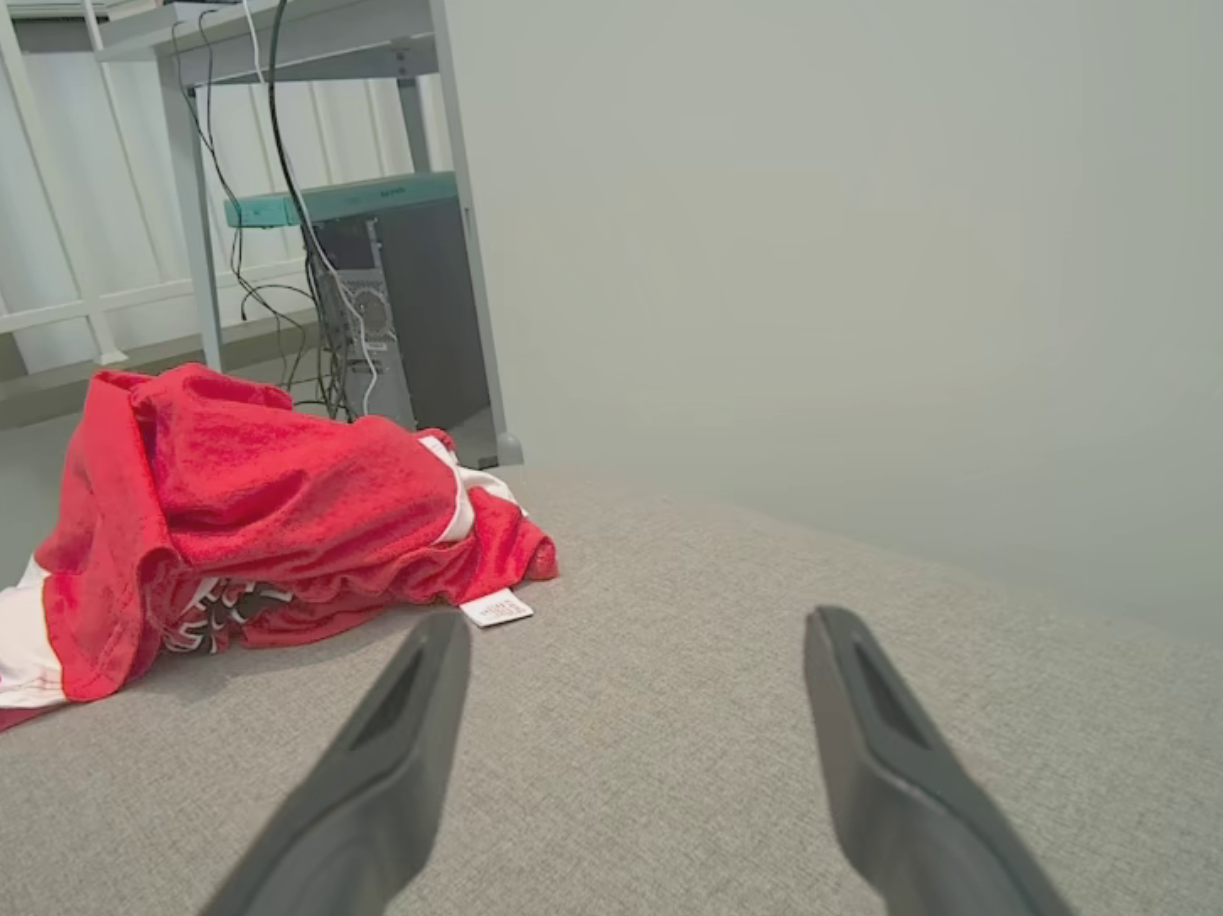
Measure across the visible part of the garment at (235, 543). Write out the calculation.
Physical size ≈ 12.8 cm
Opposite edges: (185, 366), (264, 645)
Size in the image = √((264 - 185)² + (645 - 366)²) = 290 px
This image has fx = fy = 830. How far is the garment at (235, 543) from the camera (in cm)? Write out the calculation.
Depth = focal length × physical size / size in the image = 830 × 12.8 / 290 = 36.6 cm
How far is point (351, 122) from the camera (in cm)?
206.5
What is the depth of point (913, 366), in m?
0.644
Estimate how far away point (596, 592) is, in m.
0.394
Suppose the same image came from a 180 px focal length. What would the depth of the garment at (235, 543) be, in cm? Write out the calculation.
Depth = focal length × physical size / size in the image = 180 × 12.8 / 290 = 7.9 cm
